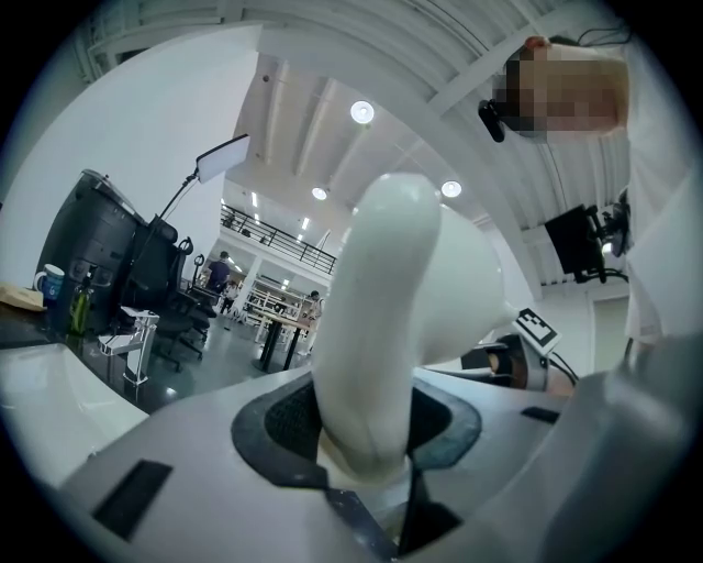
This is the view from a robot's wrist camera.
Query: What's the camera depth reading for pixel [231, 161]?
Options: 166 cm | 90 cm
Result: 90 cm
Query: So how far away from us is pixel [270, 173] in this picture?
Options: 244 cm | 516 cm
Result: 516 cm
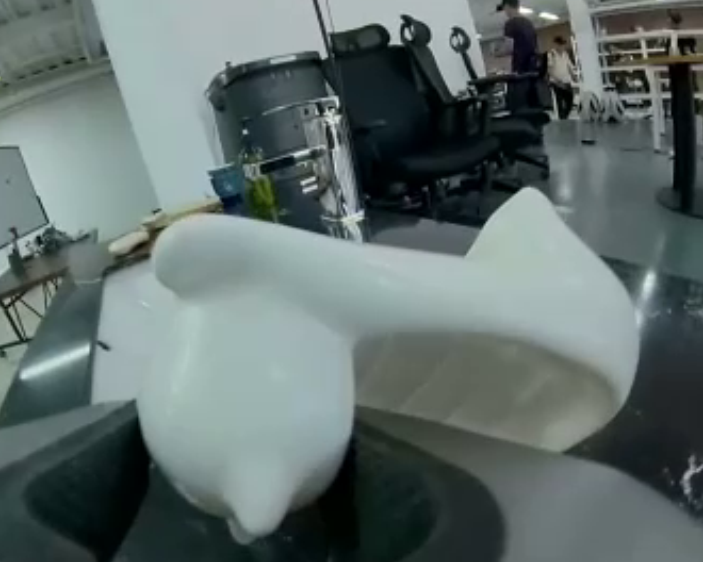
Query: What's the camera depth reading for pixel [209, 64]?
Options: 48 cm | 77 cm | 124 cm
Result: 124 cm
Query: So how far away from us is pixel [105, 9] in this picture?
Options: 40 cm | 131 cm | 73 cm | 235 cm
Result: 73 cm
